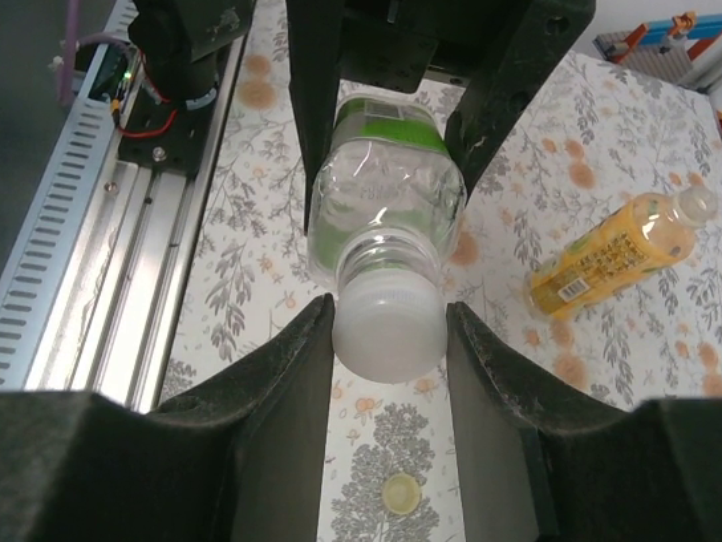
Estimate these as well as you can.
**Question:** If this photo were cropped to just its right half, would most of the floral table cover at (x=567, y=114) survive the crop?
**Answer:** Yes

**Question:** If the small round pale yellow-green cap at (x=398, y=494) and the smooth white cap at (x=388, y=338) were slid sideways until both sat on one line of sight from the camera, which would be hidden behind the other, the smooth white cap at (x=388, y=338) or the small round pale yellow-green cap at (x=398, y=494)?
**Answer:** The small round pale yellow-green cap

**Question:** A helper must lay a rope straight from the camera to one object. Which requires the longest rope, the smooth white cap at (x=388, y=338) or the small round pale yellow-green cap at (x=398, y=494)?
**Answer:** The small round pale yellow-green cap

